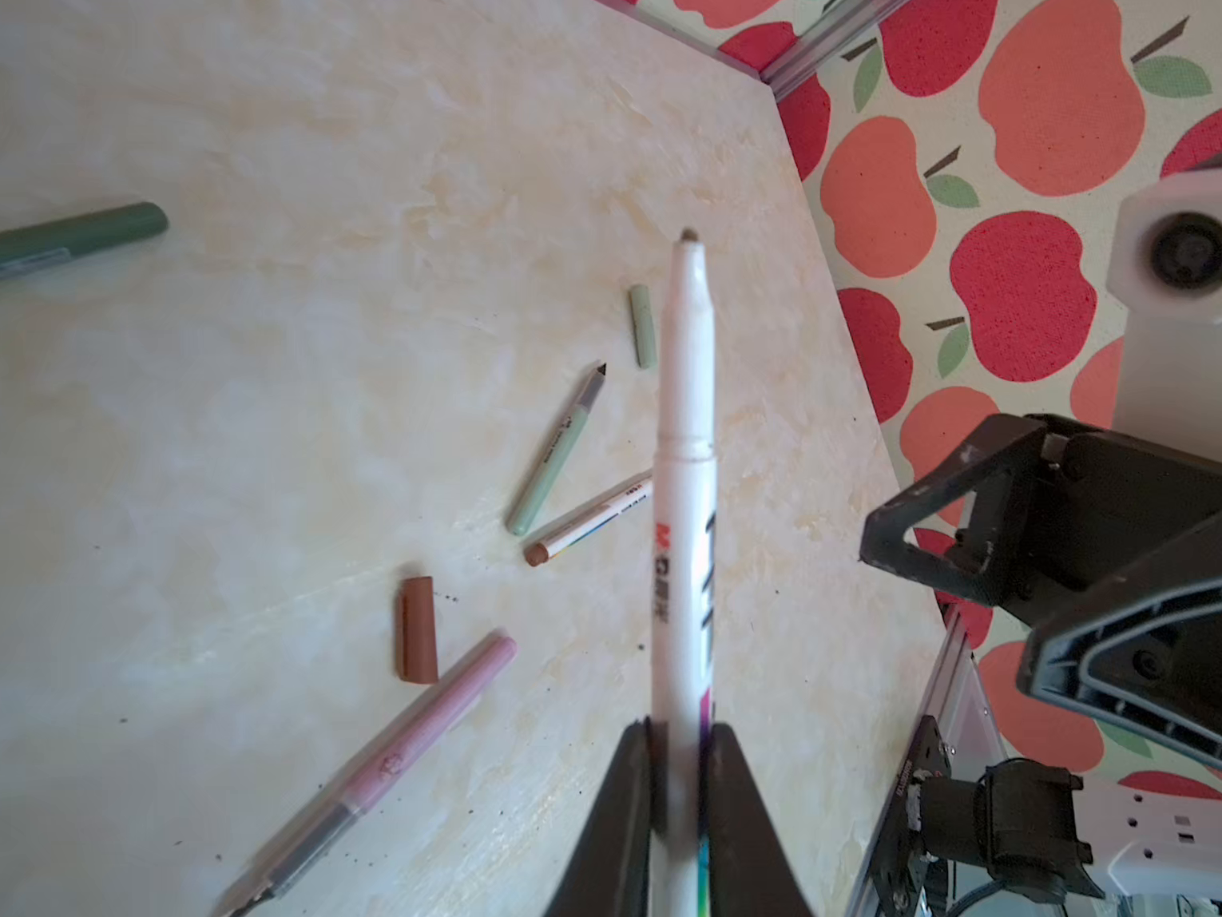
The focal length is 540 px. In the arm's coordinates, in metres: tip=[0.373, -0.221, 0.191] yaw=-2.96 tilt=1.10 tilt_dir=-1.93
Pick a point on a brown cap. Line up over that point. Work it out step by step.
Brown cap: pixel (415, 599)
Where the gripper would land: (674, 751)
Error right in the image ≈ 0.016 m, ignoring height (the point only appears left of the landing spot because of the viewpoint)
Error up in the image ≈ 0.042 m
Image right, in the arm's axes = (cos(yaw), sin(yaw)) = (cos(-2.96), sin(-2.96)) = (-0.984, -0.181)
Image up, in the arm's axes = (-sin(yaw), cos(yaw)) = (0.181, -0.984)
Move = error right × image right + error up × image up = 0.016 × (-0.984, -0.181) + 0.042 × (0.181, -0.984) = (-0.008, -0.044) m
New position = tip + move = (0.373, -0.221) + (-0.008, -0.044) = (0.365, -0.265) m
Length of the move = √((-0.008)² + (-0.044)²) = 0.045 m
Lined up already (within 0.02 m)? 0.045 ≥ 0.02, so no
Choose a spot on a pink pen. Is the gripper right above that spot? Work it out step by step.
Pink pen: pixel (453, 702)
Where the gripper would land: (674, 751)
Error right in the image ≈ 0.039 m, ignoring height (the point only appears left of the landing spot because of the viewpoint)
Error up in the image ≈ 0.004 m
Image right, in the arm's axes = (cos(yaw), sin(yaw)) = (cos(-2.96), sin(-2.96)) = (-0.984, -0.181)
Image up, in the arm's axes = (-sin(yaw), cos(yaw)) = (0.181, -0.984)
Move = error right × image right + error up × image up = 0.039 × (-0.984, -0.181) + 0.004 × (0.181, -0.984) = (-0.038, -0.011) m
New position = tip + move = (0.373, -0.221) + (-0.038, -0.011) = (0.335, -0.232) m
Length of the move = √((-0.038)² + (-0.011)²) = 0.040 m
Lined up (within 0.02 m)? 0.040 ≥ 0.02, so no
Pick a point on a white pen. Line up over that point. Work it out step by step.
White pen: pixel (687, 336)
Where the gripper would land: (674, 751)
Error right in the image ≈ -0.026 m, ignoring height (the point only appears right of the landing spot because of the viewpoint)
Error up in the image ≈ 0.055 m
Image right, in the arm's axes = (cos(yaw), sin(yaw)) = (cos(-2.96), sin(-2.96)) = (-0.984, -0.181)
Image up, in the arm's axes = (-sin(yaw), cos(yaw)) = (0.181, -0.984)
Move = error right × image right + error up × image up = -0.026 × (-0.984, -0.181) + 0.055 × (0.181, -0.984) = (0.036, -0.049) m
New position = tip + move = (0.373, -0.221) + (0.036, -0.049) = (0.409, -0.270) m
Length of the move = √(0.036² + (-0.049)²) = 0.061 m
Lined up already (within 0.02 m)? 0.061 ≥ 0.02, so no
